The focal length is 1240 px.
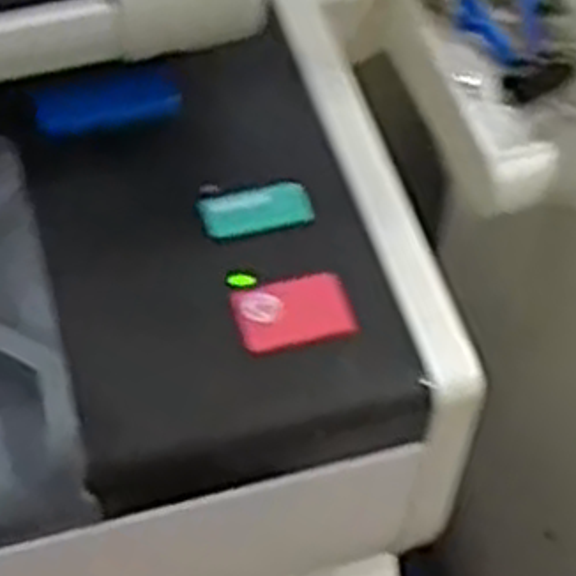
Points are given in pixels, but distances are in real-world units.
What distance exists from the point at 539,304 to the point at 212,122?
58.0cm

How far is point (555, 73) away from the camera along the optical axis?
2.392 feet

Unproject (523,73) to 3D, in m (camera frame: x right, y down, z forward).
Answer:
(0.136, -0.123, 0.727)

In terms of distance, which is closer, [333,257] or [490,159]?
[333,257]

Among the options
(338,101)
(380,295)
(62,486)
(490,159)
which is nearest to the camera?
(62,486)

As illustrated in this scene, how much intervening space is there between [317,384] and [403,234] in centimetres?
6.2

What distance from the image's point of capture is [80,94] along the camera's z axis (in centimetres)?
39.8

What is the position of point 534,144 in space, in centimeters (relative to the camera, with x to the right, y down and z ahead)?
(13.6, -7.9, 69.6)

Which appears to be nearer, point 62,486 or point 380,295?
point 62,486

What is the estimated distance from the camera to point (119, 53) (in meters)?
0.39

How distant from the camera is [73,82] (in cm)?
39.5

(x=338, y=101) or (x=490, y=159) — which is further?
(x=490, y=159)

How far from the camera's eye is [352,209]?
406 millimetres

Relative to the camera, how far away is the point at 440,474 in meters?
0.41

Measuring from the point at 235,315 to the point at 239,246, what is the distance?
2.9 centimetres

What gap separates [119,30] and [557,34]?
0.44 meters

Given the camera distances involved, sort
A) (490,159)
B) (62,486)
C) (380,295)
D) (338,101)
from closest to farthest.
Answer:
(62,486) < (380,295) < (338,101) < (490,159)

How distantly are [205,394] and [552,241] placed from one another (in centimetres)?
62.1

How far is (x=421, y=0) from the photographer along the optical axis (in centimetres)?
77.0

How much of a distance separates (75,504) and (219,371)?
6.0 centimetres

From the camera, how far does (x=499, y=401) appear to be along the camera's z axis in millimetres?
1031

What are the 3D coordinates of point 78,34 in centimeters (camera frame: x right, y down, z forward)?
(-6.3, -7.6, 37.2)

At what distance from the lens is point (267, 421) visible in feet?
1.20
